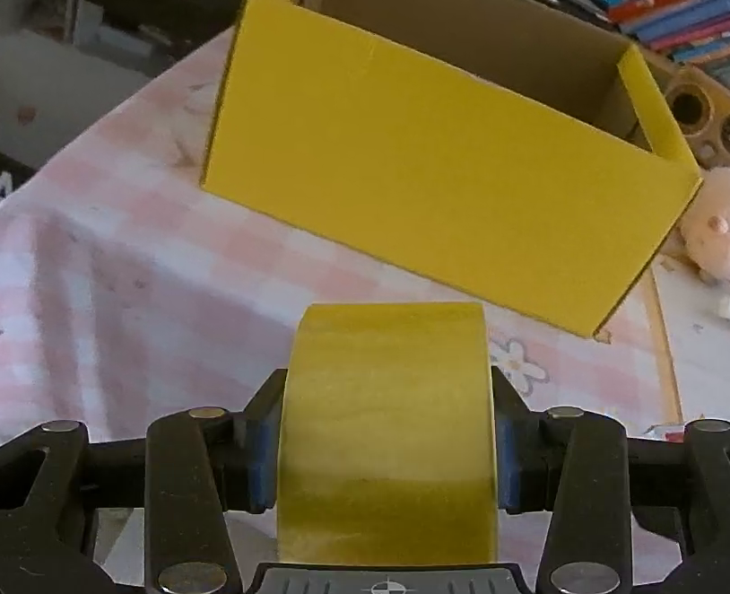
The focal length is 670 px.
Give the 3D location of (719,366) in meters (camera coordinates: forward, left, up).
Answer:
(0.395, -0.231, -0.051)

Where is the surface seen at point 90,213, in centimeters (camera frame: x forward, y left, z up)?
(31.4, 13.8, 3.9)

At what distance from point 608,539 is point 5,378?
0.419 metres

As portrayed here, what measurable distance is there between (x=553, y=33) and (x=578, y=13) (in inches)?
14.46

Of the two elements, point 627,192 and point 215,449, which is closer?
point 215,449

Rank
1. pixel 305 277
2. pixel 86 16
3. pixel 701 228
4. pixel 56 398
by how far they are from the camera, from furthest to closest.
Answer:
pixel 86 16 → pixel 701 228 → pixel 56 398 → pixel 305 277

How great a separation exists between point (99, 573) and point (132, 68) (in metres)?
1.080

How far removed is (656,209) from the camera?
307 millimetres

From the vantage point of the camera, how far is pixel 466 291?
1.185 ft

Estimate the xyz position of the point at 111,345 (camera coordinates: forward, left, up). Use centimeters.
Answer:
(35.5, 14.1, -2.9)

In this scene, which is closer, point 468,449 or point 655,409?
point 468,449

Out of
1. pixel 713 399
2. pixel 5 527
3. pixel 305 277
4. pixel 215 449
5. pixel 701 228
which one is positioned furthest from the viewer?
pixel 701 228

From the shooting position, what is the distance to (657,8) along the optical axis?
2.515 ft

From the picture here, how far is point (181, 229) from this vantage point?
0.328 metres

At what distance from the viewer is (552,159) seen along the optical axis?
0.987ft

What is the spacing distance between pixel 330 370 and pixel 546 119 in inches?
8.33

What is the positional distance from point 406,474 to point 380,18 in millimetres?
434

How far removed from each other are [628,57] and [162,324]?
1.209 feet

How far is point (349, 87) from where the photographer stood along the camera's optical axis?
29.9 cm

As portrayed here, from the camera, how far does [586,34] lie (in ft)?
1.478

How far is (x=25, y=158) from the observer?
115.6 cm

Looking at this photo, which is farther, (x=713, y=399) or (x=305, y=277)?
(x=713, y=399)

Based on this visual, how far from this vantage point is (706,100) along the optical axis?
0.618 metres
